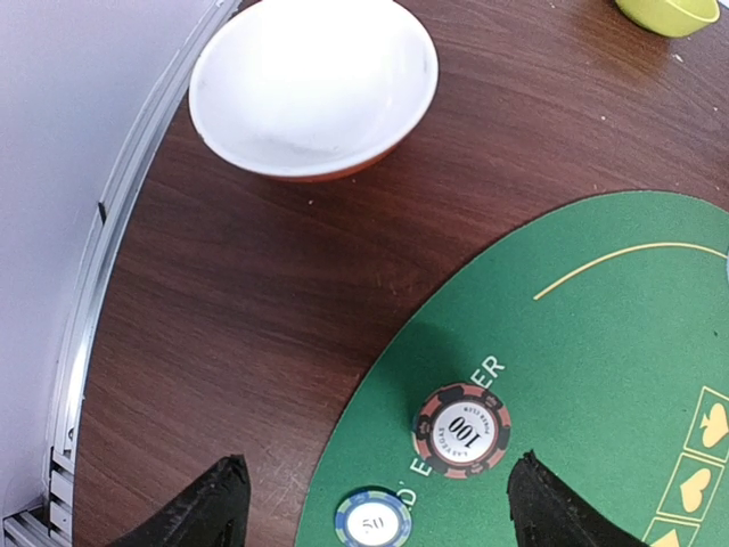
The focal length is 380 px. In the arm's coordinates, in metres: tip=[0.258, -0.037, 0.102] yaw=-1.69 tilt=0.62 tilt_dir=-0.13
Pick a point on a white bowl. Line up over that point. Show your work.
White bowl: pixel (313, 86)
Going straight down, the gripper lands at: (379, 423)
Offset right in the image ~ -0.037 m
Offset up in the image ~ 0.183 m
Image right, in the arm's axes = (cos(yaw), sin(yaw)) = (cos(-1.69), sin(-1.69)) = (-0.119, -0.993)
Image up, in the arm's axes = (-sin(yaw), cos(yaw)) = (0.993, -0.119)
Move = offset right * image right + offset up * image up = -0.037 * (-0.119, -0.993) + 0.183 * (0.993, -0.119) = (0.186, 0.015) m
New position = tip + move = (0.258, -0.037) + (0.186, 0.015) = (0.444, -0.022) m
Distance to move = sqrt(0.186**2 + 0.015**2) = 0.187 m
Lined up before moving (within 0.02 m)? 0.187 >= 0.02, so no
